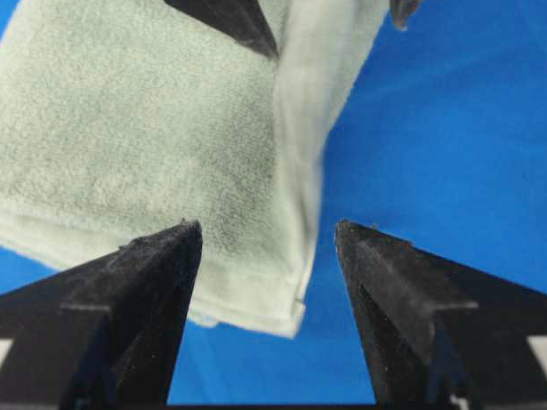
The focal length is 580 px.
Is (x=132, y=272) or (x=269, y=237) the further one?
(x=269, y=237)

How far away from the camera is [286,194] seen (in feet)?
1.020

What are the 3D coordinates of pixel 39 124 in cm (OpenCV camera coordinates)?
(-12.4, -4.3, 30.7)

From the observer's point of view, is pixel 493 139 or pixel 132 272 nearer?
pixel 132 272

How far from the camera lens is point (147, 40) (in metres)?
0.328

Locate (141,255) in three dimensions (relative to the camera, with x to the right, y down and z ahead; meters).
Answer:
(-0.026, 0.010, 0.114)

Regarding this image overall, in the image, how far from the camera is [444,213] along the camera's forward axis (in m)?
0.350

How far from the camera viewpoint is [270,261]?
11.87 inches

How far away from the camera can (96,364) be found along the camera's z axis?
7.8 cm

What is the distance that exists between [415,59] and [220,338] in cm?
21.4

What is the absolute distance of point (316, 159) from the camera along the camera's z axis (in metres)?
0.321

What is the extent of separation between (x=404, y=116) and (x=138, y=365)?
28.4cm

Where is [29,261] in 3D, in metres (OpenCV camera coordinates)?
(-0.141, 0.033, 0.334)

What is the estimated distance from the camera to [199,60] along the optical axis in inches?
12.82

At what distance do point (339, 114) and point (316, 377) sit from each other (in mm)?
150

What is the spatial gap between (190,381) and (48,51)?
20.0 cm

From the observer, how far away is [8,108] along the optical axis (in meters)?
0.306

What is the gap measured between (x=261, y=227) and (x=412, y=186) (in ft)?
0.346

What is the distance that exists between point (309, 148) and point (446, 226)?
100 millimetres

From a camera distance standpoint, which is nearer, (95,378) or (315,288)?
(95,378)

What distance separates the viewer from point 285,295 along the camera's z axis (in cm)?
30.4
